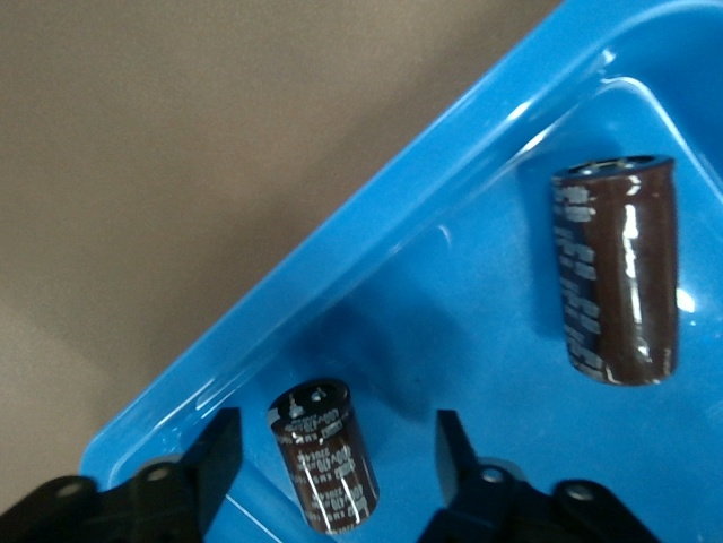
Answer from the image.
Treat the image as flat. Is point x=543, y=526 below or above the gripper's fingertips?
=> below
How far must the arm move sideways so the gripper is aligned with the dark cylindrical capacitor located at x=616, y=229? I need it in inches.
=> 3.0 inches to the right
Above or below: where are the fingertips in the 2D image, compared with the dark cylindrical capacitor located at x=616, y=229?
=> below
